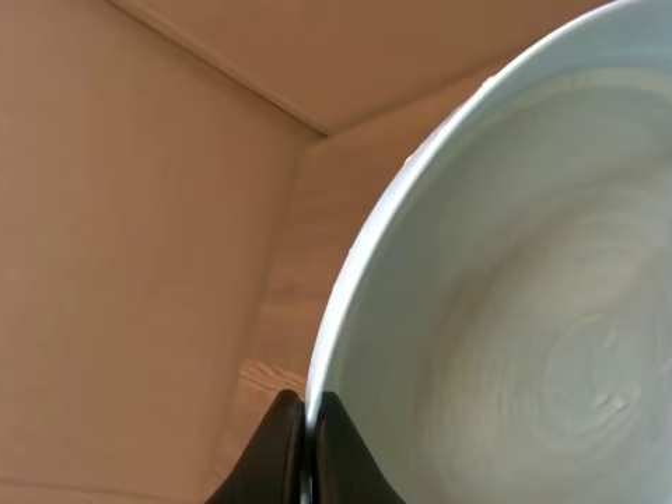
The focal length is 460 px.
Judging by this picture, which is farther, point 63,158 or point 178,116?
point 178,116

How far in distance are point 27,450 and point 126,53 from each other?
568mm

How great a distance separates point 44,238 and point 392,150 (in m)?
0.476

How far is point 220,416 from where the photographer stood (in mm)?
698

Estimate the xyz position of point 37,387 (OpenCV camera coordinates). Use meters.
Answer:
(-0.388, 0.176, 0.562)

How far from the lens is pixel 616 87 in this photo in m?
0.110

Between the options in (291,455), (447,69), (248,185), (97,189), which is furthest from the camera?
(248,185)

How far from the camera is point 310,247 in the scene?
674mm

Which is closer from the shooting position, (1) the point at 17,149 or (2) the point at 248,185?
(1) the point at 17,149

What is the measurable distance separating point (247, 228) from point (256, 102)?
22.2 centimetres

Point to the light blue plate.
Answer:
(529,280)

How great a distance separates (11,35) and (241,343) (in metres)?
0.542

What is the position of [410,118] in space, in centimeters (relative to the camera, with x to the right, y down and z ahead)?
(9.4, -17.0, 58.7)

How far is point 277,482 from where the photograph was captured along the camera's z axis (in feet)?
0.194

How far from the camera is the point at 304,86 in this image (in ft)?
2.170

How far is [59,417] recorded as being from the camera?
574mm

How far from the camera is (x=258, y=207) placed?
76.8 centimetres

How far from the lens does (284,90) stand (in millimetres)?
690
